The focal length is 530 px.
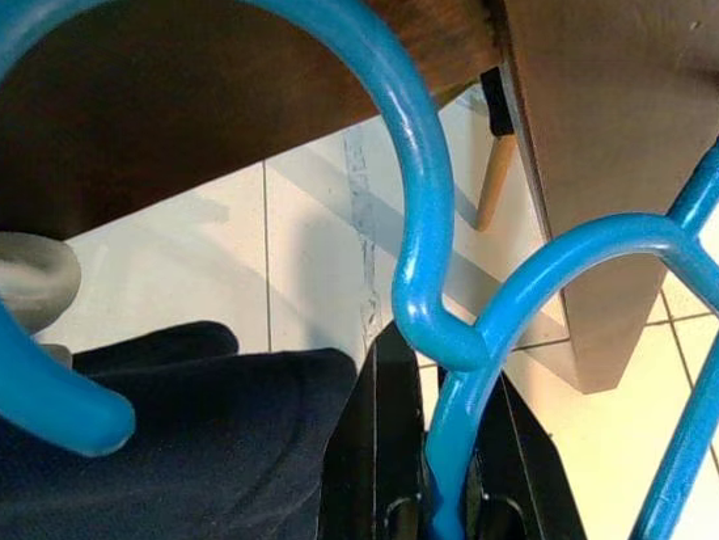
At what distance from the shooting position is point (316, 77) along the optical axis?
3.99 inches

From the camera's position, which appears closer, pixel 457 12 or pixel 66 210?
pixel 457 12

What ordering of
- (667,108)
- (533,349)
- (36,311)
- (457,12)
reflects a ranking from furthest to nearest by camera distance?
1. (533,349)
2. (36,311)
3. (667,108)
4. (457,12)

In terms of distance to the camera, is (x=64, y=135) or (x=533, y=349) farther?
(x=533, y=349)

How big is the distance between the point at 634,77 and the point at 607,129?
17 mm

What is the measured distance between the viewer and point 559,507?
0.064 m

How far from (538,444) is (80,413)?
0.187 feet

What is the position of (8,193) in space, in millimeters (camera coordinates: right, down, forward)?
(-79, -17, 122)

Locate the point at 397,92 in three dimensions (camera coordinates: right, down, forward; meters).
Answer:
(0.004, -0.019, 0.057)

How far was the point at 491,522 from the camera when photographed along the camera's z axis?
0.217 feet

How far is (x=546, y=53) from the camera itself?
0.093 meters

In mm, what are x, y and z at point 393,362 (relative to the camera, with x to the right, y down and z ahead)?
(5, 15, 84)

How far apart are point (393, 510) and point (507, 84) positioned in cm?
8.7

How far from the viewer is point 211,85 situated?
10.0cm

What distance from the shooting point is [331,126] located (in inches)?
4.51

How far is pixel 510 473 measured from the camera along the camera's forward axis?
0.067 m

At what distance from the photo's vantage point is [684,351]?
0.713m

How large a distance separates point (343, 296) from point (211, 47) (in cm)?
85.5

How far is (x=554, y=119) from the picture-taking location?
0.112m

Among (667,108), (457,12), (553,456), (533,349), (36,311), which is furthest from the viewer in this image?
(533,349)
